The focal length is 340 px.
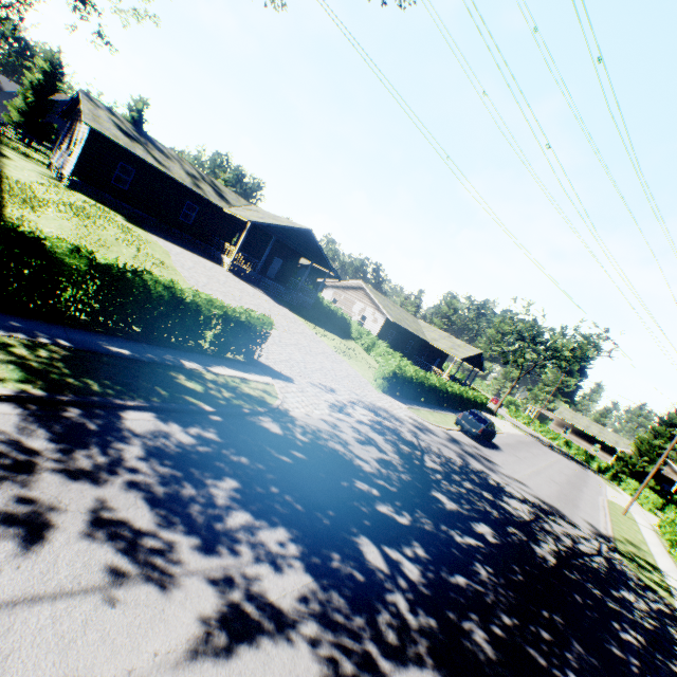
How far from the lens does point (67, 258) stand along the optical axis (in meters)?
7.85

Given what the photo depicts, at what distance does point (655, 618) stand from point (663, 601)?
2.89m

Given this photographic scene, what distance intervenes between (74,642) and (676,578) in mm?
24109

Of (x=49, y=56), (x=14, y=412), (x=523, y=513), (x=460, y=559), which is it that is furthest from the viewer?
(x=49, y=56)

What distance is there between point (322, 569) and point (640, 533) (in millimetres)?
27017

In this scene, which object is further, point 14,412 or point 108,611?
point 14,412

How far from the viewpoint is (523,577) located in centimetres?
855

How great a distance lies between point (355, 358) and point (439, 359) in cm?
2808

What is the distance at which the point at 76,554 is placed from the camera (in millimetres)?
3771

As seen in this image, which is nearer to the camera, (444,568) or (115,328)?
(444,568)

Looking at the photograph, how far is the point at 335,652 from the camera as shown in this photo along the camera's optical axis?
427cm

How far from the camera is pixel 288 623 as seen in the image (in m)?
4.29

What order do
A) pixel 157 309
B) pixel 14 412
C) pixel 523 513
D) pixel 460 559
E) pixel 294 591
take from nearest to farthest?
pixel 294 591, pixel 14 412, pixel 460 559, pixel 157 309, pixel 523 513

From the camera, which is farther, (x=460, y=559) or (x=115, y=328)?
(x=115, y=328)

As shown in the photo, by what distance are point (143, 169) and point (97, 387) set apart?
79.7 feet

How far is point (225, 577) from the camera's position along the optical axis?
14.6ft

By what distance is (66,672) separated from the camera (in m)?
2.89

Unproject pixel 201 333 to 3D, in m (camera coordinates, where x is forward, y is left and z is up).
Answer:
(11.02, 4.46, 0.15)

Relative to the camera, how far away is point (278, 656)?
3879 millimetres

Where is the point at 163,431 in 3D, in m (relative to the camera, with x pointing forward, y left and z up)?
(6.59, 3.41, -1.80)

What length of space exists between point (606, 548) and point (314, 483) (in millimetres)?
15531

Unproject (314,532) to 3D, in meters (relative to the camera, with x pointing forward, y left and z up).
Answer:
(6.12, 0.43, -3.51)

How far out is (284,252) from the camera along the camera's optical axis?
117 feet
